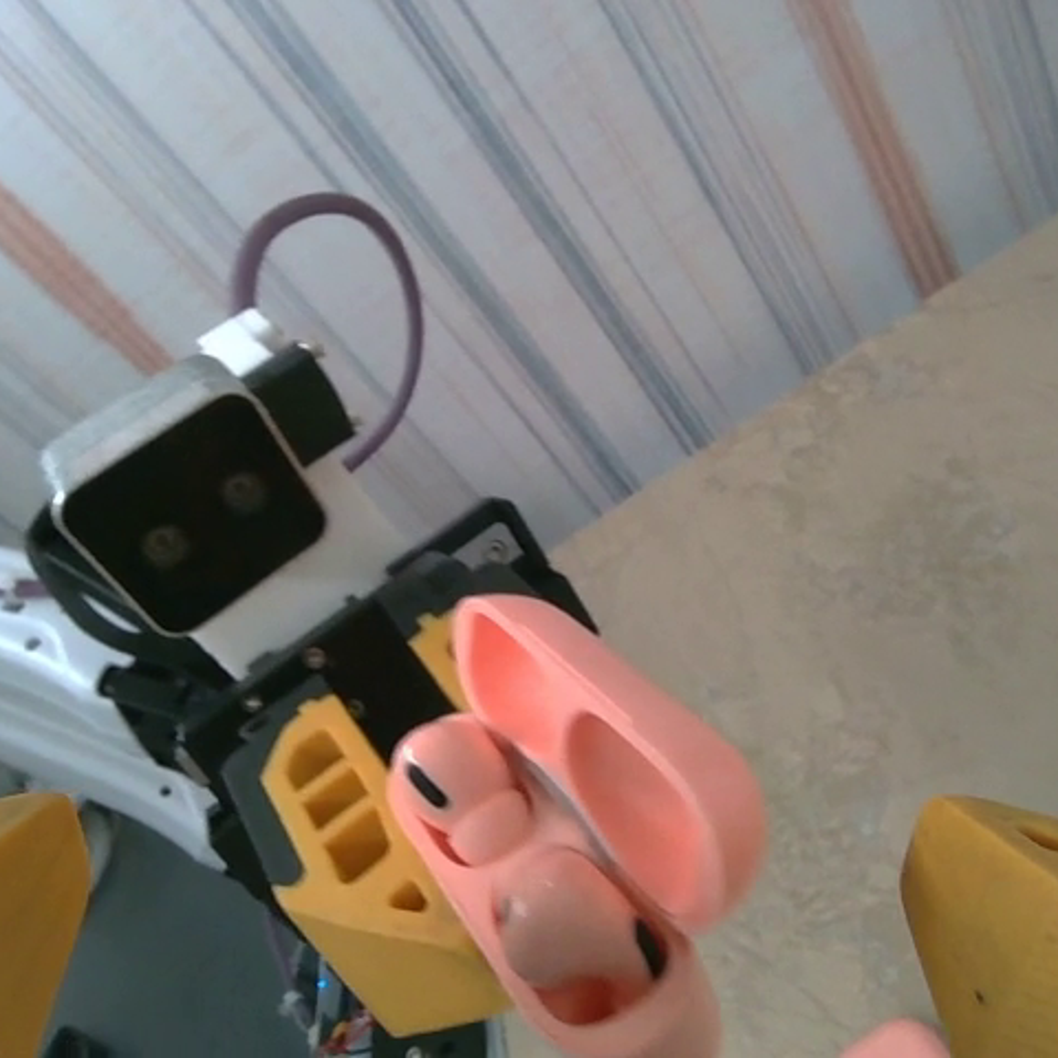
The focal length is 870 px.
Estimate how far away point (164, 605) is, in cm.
17.0
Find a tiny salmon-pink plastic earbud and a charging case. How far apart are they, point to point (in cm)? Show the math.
Tiny salmon-pink plastic earbud: pixel (571, 926), depth ≈ 9.6 cm
Charging case: pixel (631, 781), depth ≈ 10.5 cm
Offset across the image ≈ 1.6 cm
Depth offset = 10.5 - 9.6 = 0.9 cm
Distance = √(offset across the image² + depth offset²) = √(1.6² + 0.9²) = 1.8 cm
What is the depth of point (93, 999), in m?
0.675
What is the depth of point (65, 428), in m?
0.684
